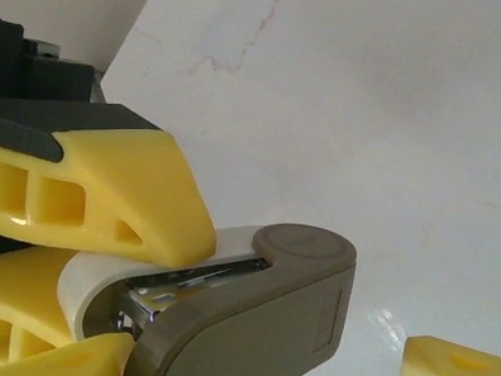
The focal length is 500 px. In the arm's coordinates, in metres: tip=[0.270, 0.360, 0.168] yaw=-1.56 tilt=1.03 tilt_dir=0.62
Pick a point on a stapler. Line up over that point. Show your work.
Stapler: pixel (254, 319)
Going straight down, the gripper lands at: (271, 357)
Offset right in the image ≈ -0.002 m
Offset up in the image ≈ 0.007 m
Image right, in the arm's axes = (cos(yaw), sin(yaw)) = (cos(-1.56), sin(-1.56)) = (0.011, -1.000)
Image up, in the arm's axes = (-sin(yaw), cos(yaw)) = (1.000, 0.011)
Move = offset right × image right + offset up × image up = -0.002 × (0.011, -1.000) + 0.007 × (1.000, 0.011) = (0.007, 0.002) m
Target = tip + move = (0.270, 0.360) + (0.007, 0.002) = (0.277, 0.362) m
Distance to move = √(0.007² + 0.002²) = 0.007 m
Lined up already (within 0.02 m)? 0.007 < 0.02, so yes
